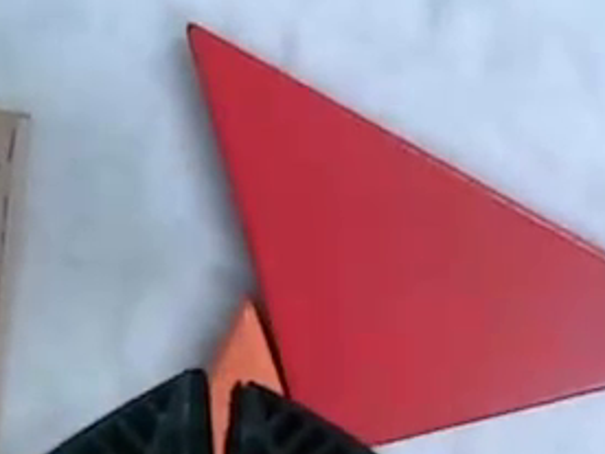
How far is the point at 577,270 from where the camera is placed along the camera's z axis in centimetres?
14.2

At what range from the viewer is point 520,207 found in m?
0.14

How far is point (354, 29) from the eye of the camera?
0.15m

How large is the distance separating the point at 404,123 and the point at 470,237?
20 millimetres

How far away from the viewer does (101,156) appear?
0.499 ft

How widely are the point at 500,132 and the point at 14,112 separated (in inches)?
2.88

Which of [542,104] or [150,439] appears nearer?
[150,439]

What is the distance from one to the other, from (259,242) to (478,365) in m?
0.04

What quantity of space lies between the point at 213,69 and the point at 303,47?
0.62 inches

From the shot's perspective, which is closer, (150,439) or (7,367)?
(150,439)

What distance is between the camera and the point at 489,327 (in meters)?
0.14

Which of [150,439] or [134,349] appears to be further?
[134,349]

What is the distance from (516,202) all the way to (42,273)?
7.3 cm

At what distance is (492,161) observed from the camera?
15.0 cm

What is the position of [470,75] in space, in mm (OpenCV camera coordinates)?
(25, -22, 149)

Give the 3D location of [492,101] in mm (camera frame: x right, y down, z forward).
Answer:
(28, -18, 149)

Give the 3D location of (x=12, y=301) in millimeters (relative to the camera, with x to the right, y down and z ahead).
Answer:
(-46, 12, 155)

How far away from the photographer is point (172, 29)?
0.15 meters

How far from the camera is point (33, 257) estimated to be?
0.15 meters

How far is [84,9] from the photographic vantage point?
0.15 meters
